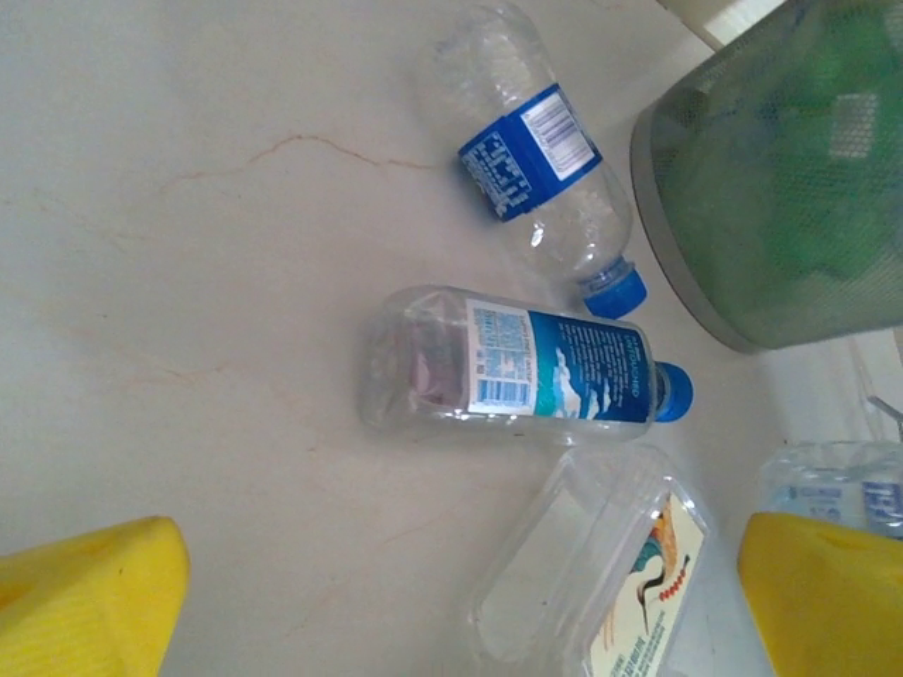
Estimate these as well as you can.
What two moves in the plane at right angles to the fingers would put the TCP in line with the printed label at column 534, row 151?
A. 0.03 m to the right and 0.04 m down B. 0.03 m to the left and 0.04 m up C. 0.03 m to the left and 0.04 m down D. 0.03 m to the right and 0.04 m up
D. 0.03 m to the right and 0.04 m up
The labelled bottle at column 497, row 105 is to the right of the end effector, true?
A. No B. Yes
B. Yes
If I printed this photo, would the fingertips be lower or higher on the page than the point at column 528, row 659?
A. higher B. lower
A. higher
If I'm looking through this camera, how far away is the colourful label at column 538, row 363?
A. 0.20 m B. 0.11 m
A. 0.20 m
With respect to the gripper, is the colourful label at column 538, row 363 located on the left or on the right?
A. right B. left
A. right
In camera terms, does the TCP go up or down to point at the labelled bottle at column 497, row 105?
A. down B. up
B. up
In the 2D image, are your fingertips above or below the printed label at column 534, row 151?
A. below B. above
A. below
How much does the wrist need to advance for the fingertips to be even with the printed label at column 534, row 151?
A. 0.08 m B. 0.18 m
B. 0.18 m
